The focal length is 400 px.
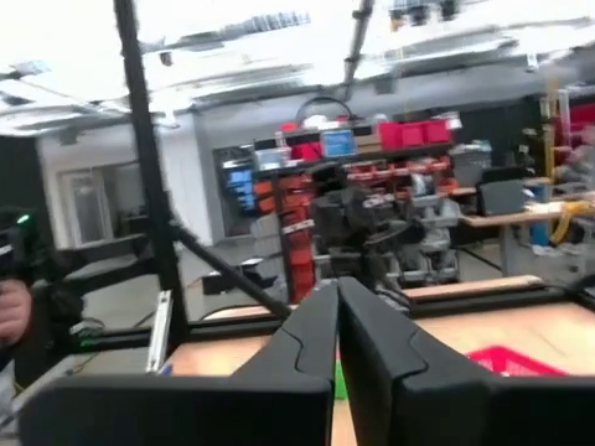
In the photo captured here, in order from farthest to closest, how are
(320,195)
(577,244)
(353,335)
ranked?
1. (577,244)
2. (320,195)
3. (353,335)

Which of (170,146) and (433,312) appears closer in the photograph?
(433,312)

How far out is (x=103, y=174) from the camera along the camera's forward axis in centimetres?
431.2

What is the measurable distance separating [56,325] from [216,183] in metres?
3.887

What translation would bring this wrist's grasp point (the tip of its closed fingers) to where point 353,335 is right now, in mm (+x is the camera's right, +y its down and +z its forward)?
(2, 4, -27)

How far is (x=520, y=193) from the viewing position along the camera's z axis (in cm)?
212.1

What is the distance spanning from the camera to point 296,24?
11.490 feet

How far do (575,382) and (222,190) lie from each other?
15.244ft

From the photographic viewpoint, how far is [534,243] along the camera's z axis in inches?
125.20

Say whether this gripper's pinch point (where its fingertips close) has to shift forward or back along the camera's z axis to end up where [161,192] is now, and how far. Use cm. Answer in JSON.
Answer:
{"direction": "forward", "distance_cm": 61.2}

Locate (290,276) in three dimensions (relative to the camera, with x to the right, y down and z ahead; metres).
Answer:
(-0.047, 0.358, 2.675)

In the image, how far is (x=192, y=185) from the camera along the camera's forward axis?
4.585 meters

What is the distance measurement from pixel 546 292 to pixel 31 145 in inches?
115.37

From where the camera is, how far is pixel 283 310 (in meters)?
0.727

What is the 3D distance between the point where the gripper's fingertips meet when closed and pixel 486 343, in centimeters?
57.0

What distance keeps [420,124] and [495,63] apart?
275.2 cm

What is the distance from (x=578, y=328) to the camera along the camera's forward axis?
1.943 ft

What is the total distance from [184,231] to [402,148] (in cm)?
168.0

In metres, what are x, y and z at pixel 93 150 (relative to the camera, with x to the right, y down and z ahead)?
(-2.202, -0.783, 4.301)

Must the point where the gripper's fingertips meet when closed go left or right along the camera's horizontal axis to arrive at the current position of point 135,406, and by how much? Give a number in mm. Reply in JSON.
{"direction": "left", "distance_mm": 23}

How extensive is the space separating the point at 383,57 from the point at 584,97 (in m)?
1.924

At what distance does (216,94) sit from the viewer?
4518 millimetres

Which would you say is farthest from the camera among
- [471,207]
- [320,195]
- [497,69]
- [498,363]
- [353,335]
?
[497,69]

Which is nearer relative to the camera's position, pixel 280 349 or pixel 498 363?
pixel 280 349

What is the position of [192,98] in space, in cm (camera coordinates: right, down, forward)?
(-118.3, -140.5, 452.3)

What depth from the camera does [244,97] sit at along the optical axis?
452.7 centimetres

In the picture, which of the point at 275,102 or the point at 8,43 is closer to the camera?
the point at 8,43
